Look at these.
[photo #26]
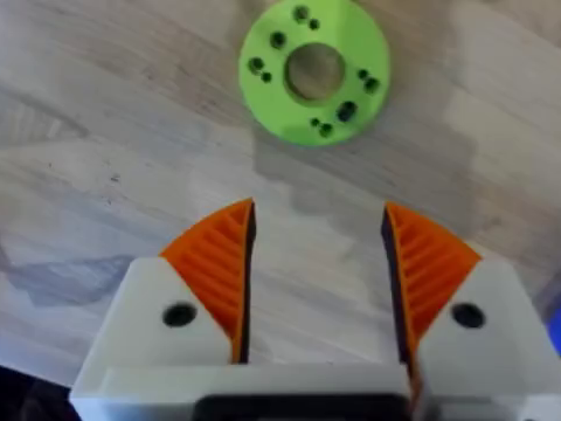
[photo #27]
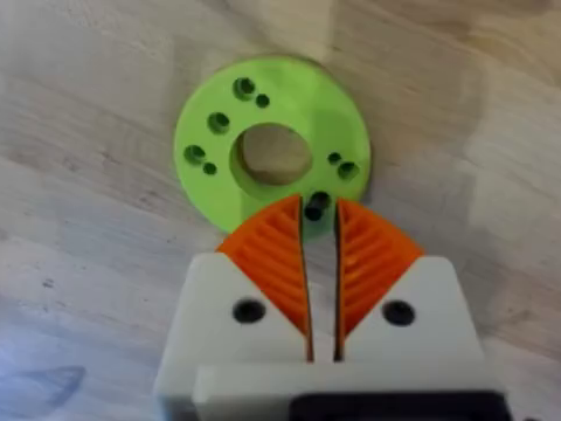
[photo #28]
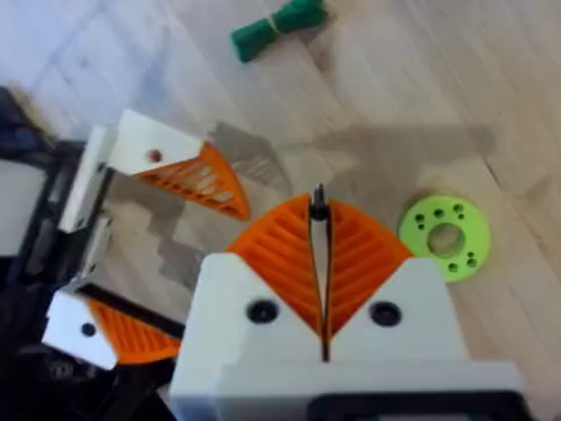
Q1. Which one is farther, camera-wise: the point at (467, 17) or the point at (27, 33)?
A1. The point at (27, 33)

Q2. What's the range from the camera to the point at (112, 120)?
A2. 47.3 cm

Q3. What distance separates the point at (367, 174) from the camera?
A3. 43.6 cm

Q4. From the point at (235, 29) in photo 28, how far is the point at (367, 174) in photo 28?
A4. 19.9 cm

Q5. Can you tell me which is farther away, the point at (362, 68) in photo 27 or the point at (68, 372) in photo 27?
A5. The point at (68, 372) in photo 27

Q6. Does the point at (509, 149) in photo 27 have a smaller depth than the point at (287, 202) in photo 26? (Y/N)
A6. Y

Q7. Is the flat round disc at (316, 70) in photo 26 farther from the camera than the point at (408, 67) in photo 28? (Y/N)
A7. N

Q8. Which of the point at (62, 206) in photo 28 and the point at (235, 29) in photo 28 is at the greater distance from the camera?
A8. The point at (235, 29) in photo 28

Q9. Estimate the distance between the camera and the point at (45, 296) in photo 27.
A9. 26.9 cm

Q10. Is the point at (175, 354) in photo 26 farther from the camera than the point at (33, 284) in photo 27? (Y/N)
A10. N

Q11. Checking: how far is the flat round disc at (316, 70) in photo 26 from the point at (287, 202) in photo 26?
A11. 9.7 cm

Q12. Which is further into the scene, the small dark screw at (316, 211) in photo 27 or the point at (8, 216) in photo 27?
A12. The point at (8, 216) in photo 27

